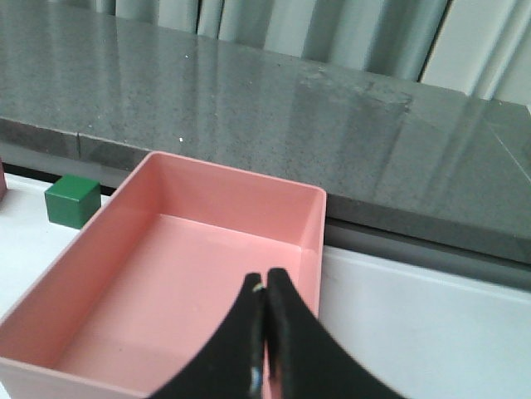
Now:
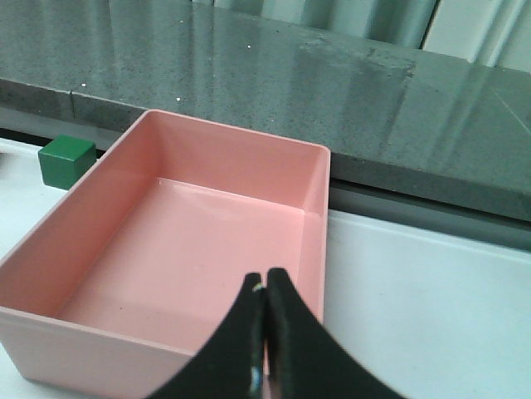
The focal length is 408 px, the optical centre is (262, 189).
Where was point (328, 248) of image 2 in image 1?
[324, 288]
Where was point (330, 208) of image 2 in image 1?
[327, 245]
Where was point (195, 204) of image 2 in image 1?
[195, 241]
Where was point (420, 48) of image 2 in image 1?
[418, 81]
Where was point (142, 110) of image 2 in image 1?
[146, 152]
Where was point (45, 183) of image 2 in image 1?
[50, 220]
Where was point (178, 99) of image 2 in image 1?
[181, 139]
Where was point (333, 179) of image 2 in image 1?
[329, 218]
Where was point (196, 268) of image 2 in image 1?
[194, 309]
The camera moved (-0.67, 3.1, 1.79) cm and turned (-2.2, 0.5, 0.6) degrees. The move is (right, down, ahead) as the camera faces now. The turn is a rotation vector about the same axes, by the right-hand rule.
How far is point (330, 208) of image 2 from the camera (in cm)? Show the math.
Match in image 1: (327, 245)
Lens distortion: small
With the camera's turn undone = (327, 245) rotated by (2.2, -0.5, -0.6) degrees = (324, 228)
Disparity in y = 228 − 208 = 20 px
Pixels from centre = 228 − 189 = 39 px
Depth = (focal length × move down − pixels from centre × move ahead) / disparity = (408 × 3.1 − 39 × 1.79) / 20 = (1264.8 − 69.81) / 20 = 1194.99 / 20 = 59.7 cm
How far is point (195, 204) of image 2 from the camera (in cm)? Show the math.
Match in image 1: (195, 241)
Lens distortion: small
With the camera's turn undone = (195, 241) rotated by (2.2, -0.5, -0.6) degrees = (192, 226)
Disparity in y = 226 − 204 = 22 px
Pixels from centre = 226 − 189 = 37 px
Depth = (focal length × move down − pixels from centre × move ahead) / disparity = (408 × 3.1 − 37 × 1.79) / 22 = (1264.8 − 66.23) / 22 = 1198.57 / 22 = 54.5 cm
